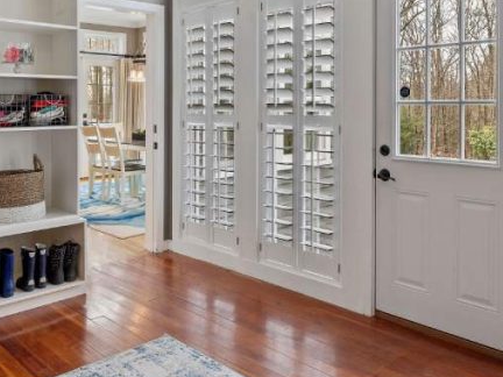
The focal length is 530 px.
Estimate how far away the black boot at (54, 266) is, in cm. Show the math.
Opposite edges: (55, 244), (55, 285)
True span ≈ 28.0 cm
Span in pixels = 285 - 244 = 41 px
Distance = focal length · true span / span in pixels = 530 · 28.0 / 41 = 362.0 cm
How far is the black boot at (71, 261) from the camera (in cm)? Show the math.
Opposite edges: (71, 241), (71, 281)
True span ≈ 28.2 cm
Span in pixels = 281 - 241 = 40 px
Distance = focal length · true span / span in pixels = 530 · 28.2 / 40 = 373.6 cm
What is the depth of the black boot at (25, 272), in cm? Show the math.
Opposite edges: (26, 246), (25, 291)
True span ≈ 30.2 cm
Span in pixels = √((26 - 25)² + (291 - 246)²) = 45 px
Distance = focal length · true span / span in pixels = 530 · 30.2 / 45 = 355.7 cm
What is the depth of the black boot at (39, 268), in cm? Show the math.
Opposite edges: (40, 243), (39, 288)
True span ≈ 30.4 cm
Span in pixels = √((40 - 39)² + (288 - 243)²) = 45 px
Distance = focal length · true span / span in pixels = 530 · 30.4 / 45 = 358.0 cm
